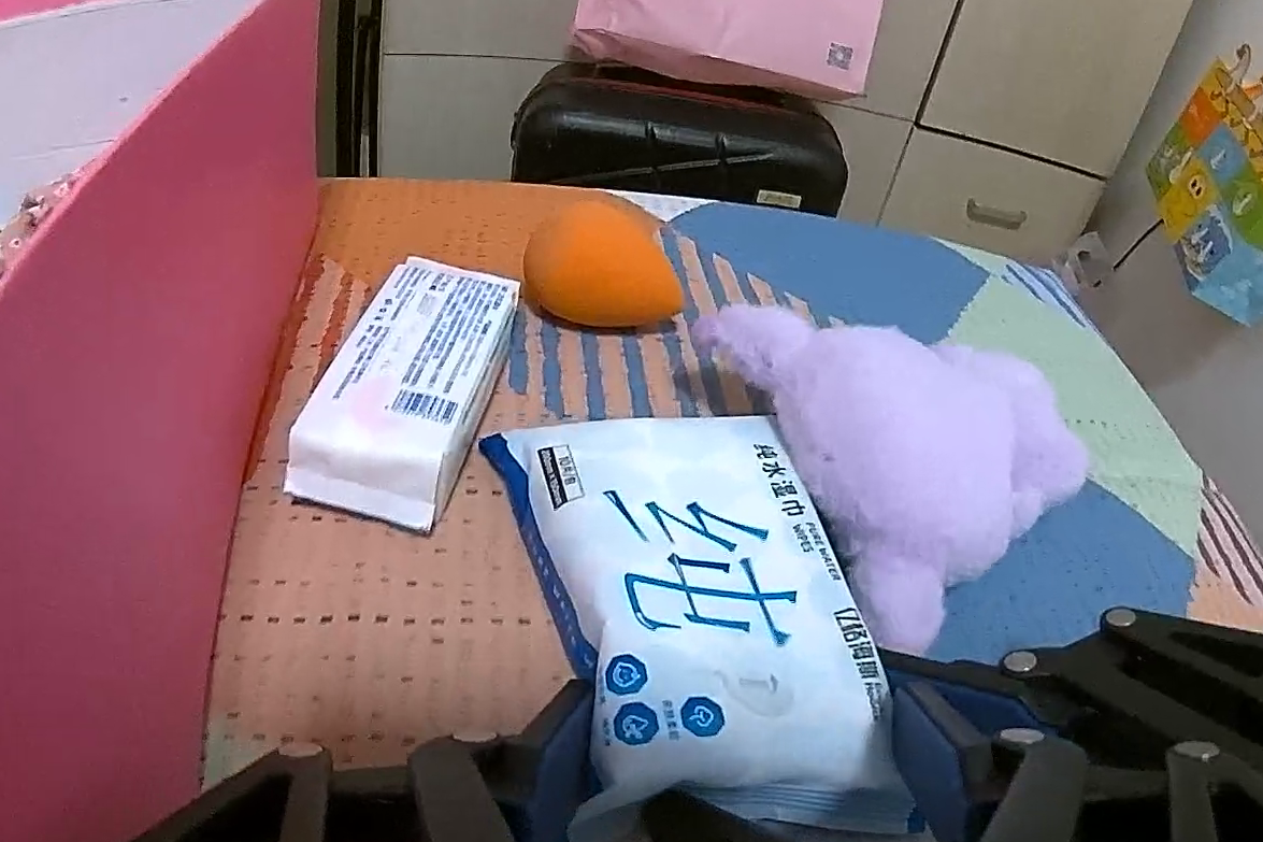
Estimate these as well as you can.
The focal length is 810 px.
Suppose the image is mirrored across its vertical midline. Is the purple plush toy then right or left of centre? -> Left
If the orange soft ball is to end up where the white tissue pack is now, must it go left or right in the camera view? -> Left
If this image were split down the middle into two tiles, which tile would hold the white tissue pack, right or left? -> Left
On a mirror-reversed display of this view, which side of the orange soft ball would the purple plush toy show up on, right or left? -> Left
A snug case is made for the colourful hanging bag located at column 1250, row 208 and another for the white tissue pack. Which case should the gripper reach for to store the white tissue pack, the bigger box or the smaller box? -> The smaller box
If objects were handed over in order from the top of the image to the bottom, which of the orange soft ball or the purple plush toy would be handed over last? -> The purple plush toy
